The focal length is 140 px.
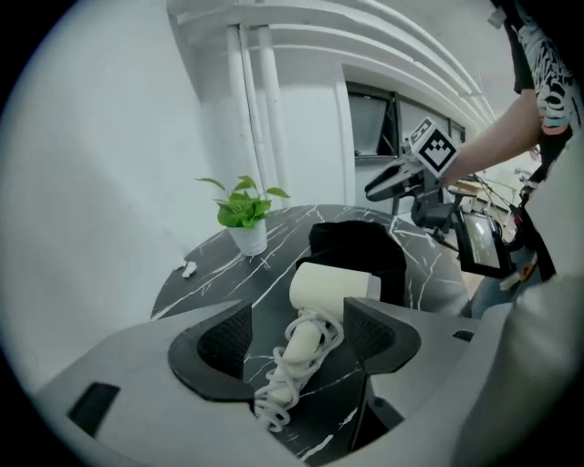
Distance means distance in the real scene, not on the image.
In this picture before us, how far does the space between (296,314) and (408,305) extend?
7.49 inches

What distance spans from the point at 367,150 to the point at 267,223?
1813mm

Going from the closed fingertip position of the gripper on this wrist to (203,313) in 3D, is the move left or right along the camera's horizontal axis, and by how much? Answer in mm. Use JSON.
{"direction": "left", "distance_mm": 53}

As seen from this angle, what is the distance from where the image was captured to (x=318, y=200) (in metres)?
1.133

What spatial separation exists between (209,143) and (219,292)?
997mm

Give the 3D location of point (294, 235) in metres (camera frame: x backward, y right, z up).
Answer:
(-0.444, 0.000, -0.008)

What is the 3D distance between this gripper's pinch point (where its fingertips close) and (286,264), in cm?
21.9

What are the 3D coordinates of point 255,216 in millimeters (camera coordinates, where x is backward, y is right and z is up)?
(-323, -94, 40)

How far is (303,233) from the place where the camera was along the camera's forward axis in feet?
1.471

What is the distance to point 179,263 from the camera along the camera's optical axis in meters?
0.366

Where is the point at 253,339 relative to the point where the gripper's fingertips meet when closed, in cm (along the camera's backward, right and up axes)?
(-6.6, -7.1, -10.9)

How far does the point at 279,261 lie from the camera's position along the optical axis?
1.115 ft

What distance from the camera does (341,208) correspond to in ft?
1.990

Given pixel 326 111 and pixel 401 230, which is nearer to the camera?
pixel 401 230

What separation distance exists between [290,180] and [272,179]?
11.6 centimetres

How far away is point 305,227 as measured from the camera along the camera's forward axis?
0.484 meters

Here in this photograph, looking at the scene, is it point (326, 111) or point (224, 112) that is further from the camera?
point (326, 111)

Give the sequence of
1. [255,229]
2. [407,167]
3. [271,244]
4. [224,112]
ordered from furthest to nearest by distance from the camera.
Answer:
[224,112] → [271,244] → [255,229] → [407,167]

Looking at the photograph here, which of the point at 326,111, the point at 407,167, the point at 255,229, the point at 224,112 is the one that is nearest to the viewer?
the point at 407,167

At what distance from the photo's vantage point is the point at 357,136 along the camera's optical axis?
1417 millimetres

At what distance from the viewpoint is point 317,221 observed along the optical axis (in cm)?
52.0

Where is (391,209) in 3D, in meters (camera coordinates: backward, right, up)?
(-1.812, 1.447, 0.362)

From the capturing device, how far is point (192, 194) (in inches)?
21.63

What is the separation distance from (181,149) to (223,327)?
76.8cm

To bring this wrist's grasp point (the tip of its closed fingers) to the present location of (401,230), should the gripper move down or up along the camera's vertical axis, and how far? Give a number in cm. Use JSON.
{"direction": "up", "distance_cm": 6.3}

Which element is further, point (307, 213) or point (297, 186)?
point (297, 186)

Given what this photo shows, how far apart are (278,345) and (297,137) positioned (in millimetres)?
1109
